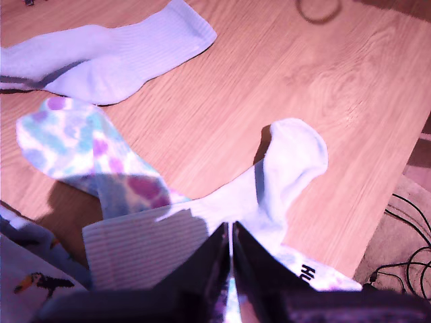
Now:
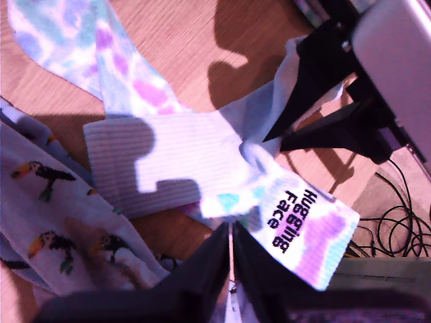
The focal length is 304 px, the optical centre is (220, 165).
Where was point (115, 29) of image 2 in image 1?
[110, 136]
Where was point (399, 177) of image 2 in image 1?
[419, 217]
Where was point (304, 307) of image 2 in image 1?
on the gripper
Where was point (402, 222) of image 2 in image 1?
[430, 264]
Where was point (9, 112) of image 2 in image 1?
[15, 223]
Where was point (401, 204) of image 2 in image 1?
[426, 245]
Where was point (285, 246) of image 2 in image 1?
out of view
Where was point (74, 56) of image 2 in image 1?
[75, 162]
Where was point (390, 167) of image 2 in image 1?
[408, 207]
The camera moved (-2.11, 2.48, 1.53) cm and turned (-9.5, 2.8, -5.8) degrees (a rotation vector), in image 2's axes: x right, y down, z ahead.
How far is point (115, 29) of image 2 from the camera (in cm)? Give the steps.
Match in image 1: (110, 136)
Lens distortion: small
With the camera's turn undone = (110, 136) rotated by (9.5, -2.8, 5.8) degrees = (95, 70)
Shift in y = 70 − 29 = 41 px
Pixels from centre = 70 − 165 = -95 px
Depth = (focal length × move down − pixels from centre × move ahead) ÷ shift = (304 × 2.48 − (-95) × 1.53) ÷ 41 = (753.92 − (-145.35)) ÷ 41 = 899.27 ÷ 41 = 21.9 cm
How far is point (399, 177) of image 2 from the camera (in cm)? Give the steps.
Match in image 1: (419, 217)
Lens distortion: small
With the camera's turn undone = (419, 217) rotated by (9.5, -2.8, 5.8) degrees = (391, 183)
Shift in x = 391 − 399 = -8 px, too small to triangulate
Depth ≈ 124.0 cm
